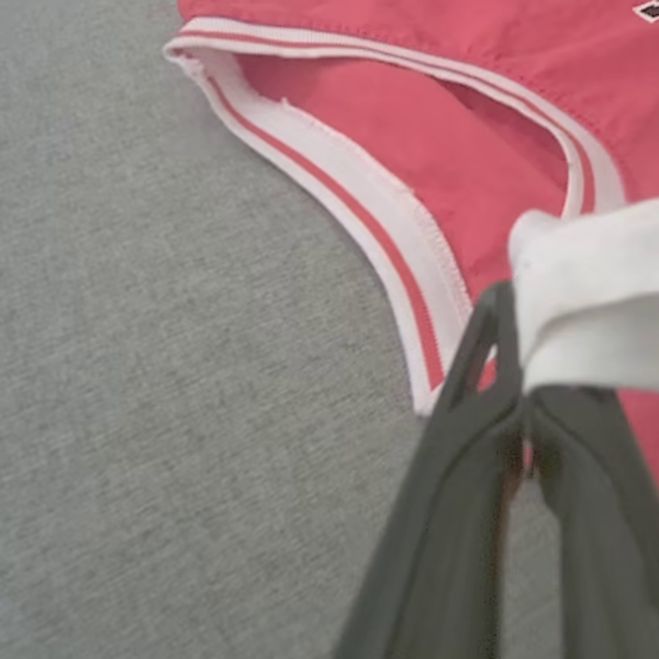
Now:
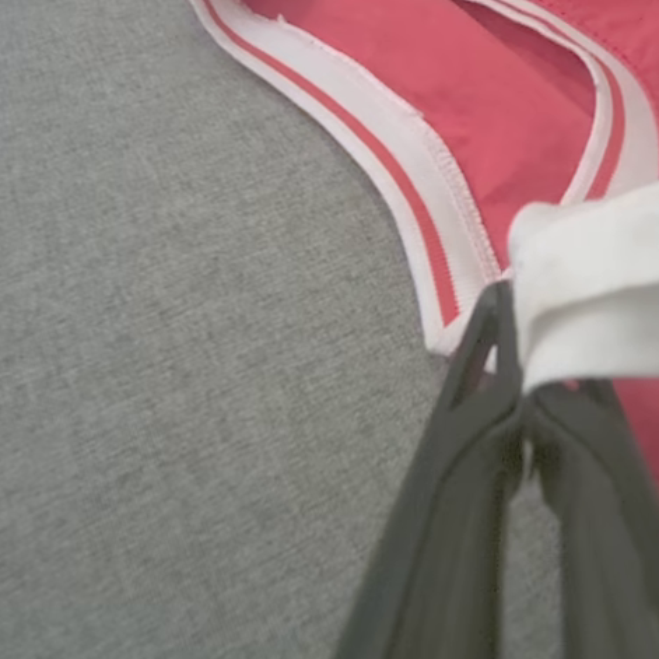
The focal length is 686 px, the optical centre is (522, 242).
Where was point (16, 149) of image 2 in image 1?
[45, 229]
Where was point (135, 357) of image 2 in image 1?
[155, 422]
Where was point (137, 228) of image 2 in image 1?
[156, 303]
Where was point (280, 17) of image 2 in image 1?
[284, 100]
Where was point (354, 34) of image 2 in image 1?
[351, 115]
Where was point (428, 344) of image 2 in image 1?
[417, 407]
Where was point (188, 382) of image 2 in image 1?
[202, 445]
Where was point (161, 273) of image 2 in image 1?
[178, 344]
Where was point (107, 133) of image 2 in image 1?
[127, 213]
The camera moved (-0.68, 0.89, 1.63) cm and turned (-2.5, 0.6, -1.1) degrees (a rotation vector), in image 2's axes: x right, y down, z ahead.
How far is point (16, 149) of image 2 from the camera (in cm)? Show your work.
In image 1: (45, 229)
Lens distortion: too large to triangulate
Depth: about 16.4 cm
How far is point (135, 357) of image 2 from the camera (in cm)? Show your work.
In image 1: (155, 422)
Lens distortion: small
Corrected for the turn = (155, 422) rotated by (2.5, -0.6, 1.1) degrees = (146, 384)
Shift in y = 384 - 357 = 27 px
Pixels from centre = 384 - 242 = 142 px
Depth = (focal length * move down - pixels from centre * move ahead) / shift = (686 * 0.89 - 142 * 1.63) / 27 = (610.54 - 231.46) / 27 = 379.08 / 27 = 14.0 cm
